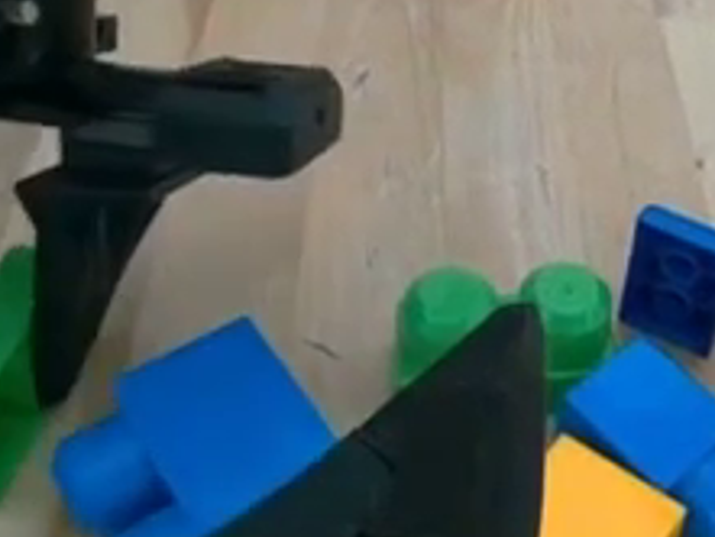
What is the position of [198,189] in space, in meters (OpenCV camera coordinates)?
(-0.050, -0.028, 0.376)

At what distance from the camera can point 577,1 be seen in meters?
0.44

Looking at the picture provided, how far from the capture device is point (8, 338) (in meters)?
0.31

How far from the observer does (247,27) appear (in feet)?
1.42

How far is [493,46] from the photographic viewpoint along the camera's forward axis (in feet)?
1.37

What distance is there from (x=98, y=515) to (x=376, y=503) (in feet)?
0.71

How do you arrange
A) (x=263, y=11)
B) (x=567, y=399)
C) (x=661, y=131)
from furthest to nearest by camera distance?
(x=263, y=11) → (x=661, y=131) → (x=567, y=399)

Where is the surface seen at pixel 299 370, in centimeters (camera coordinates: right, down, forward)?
(-1.5, 2.9, 32.4)

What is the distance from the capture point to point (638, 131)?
1.254 feet

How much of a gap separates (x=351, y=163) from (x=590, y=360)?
128 mm

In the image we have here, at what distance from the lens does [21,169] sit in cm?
38.6

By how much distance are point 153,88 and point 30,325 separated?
83 millimetres

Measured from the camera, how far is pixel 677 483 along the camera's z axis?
25.9 cm

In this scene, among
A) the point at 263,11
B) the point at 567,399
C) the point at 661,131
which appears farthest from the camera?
the point at 263,11

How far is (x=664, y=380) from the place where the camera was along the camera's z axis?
27.5 centimetres

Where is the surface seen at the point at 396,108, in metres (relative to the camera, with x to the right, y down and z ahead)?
(0.016, -0.060, 0.398)

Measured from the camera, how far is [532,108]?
39.4cm

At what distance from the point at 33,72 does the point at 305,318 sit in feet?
0.37

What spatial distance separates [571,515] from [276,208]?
15.9 centimetres

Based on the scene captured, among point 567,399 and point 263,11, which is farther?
point 263,11

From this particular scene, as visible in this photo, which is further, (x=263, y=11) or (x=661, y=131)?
(x=263, y=11)
